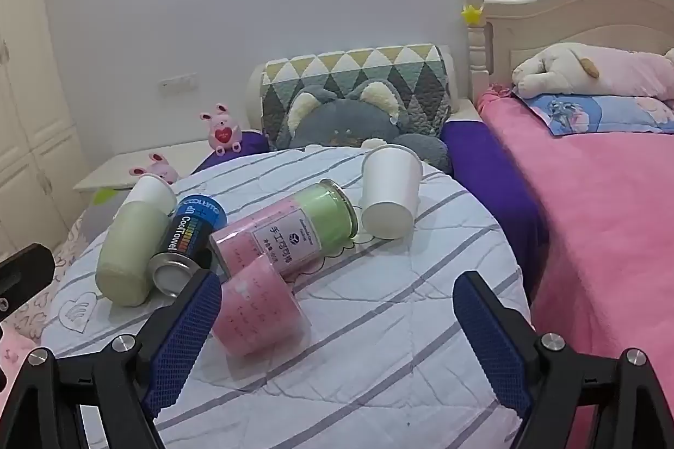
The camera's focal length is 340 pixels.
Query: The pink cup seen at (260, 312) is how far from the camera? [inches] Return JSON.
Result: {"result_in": 9}
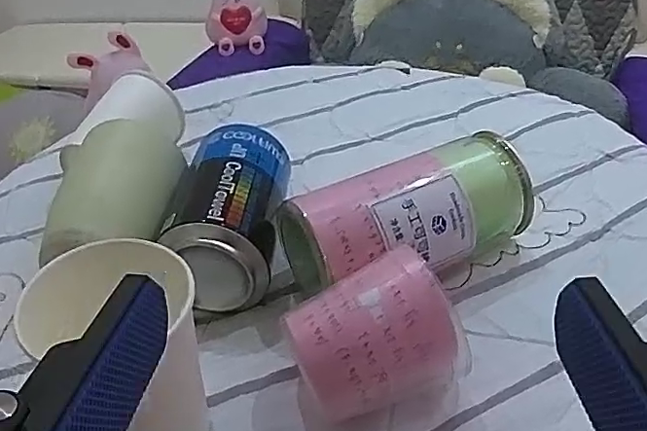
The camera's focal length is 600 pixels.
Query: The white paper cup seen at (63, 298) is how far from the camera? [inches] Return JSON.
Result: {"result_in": 9}
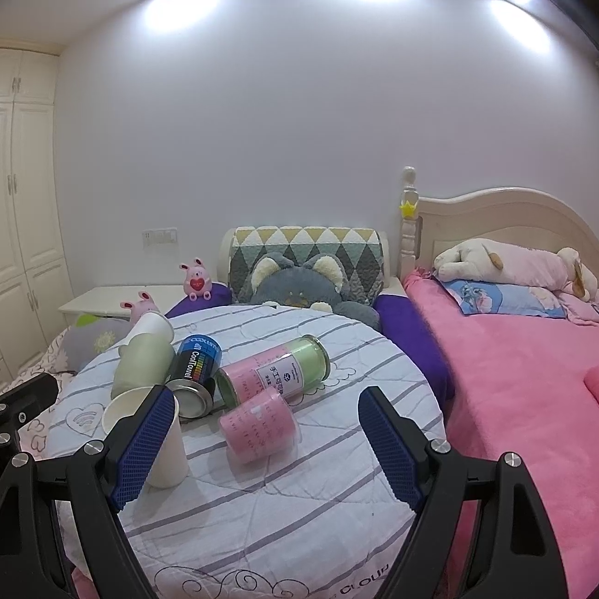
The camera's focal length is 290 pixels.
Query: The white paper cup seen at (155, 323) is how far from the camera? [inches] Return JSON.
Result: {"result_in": 17}
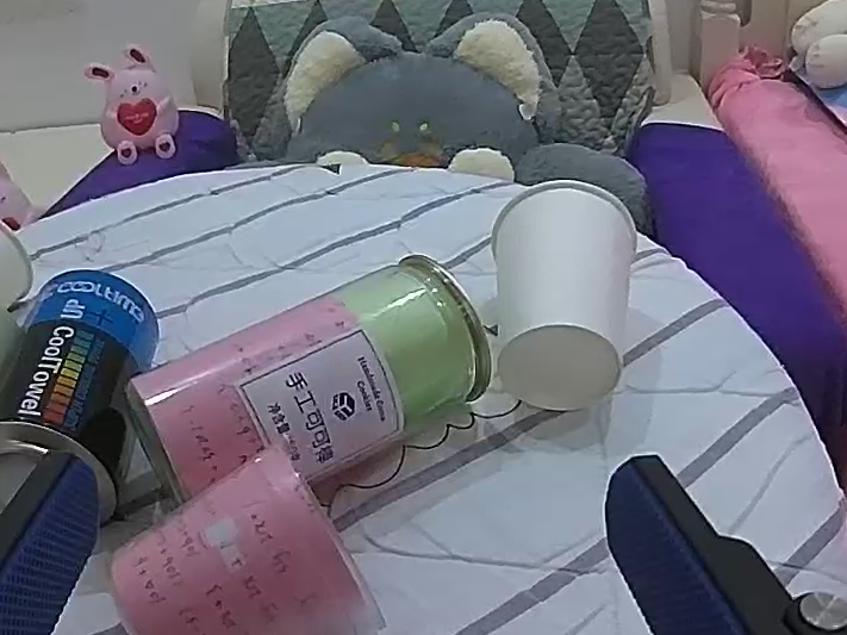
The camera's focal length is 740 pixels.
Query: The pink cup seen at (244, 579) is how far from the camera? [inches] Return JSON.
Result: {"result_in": 7}
